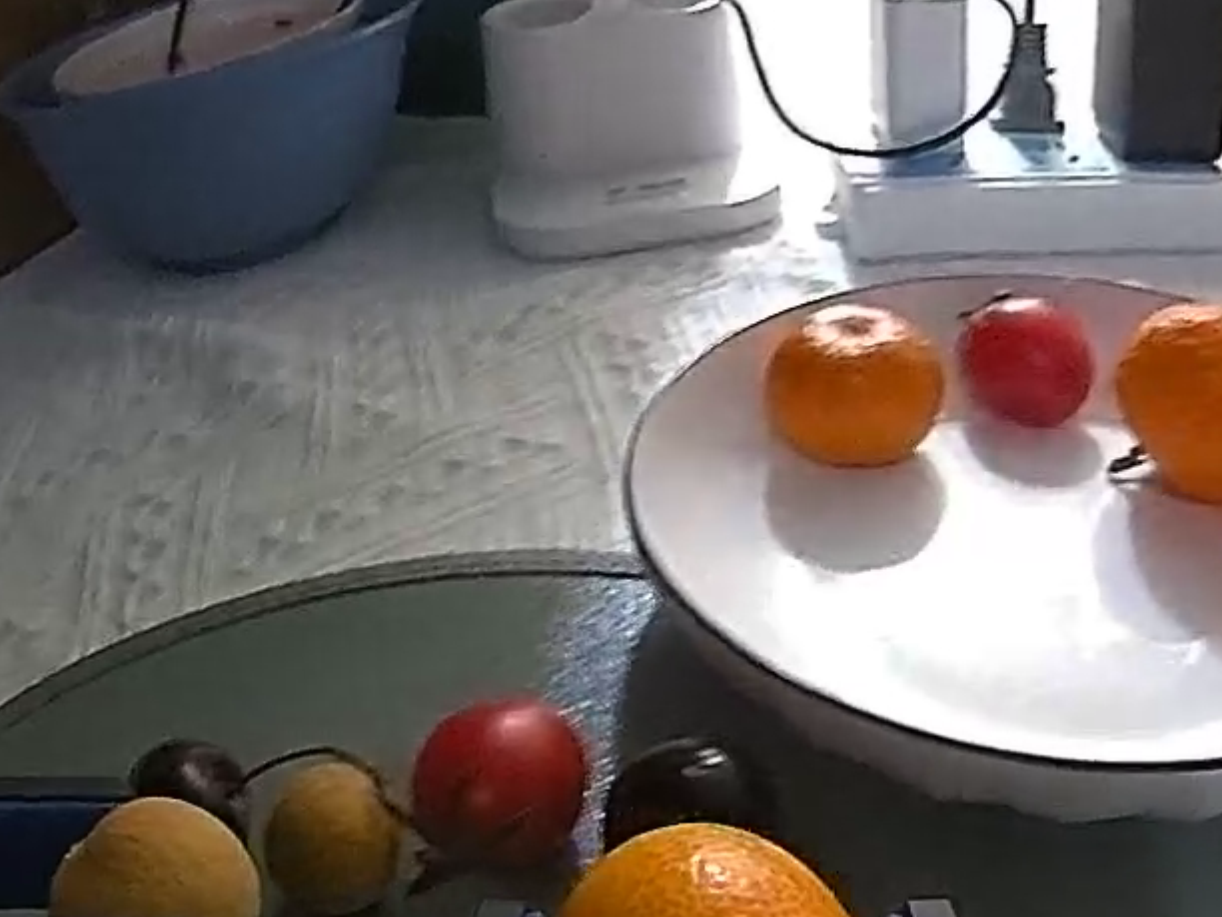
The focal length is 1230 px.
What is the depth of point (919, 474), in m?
0.28
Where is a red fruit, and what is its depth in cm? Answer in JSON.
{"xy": [500, 780], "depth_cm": 19.1}
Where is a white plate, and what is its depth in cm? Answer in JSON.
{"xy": [987, 616], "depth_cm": 23.8}
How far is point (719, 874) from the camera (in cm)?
11.7
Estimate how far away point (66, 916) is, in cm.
13.5
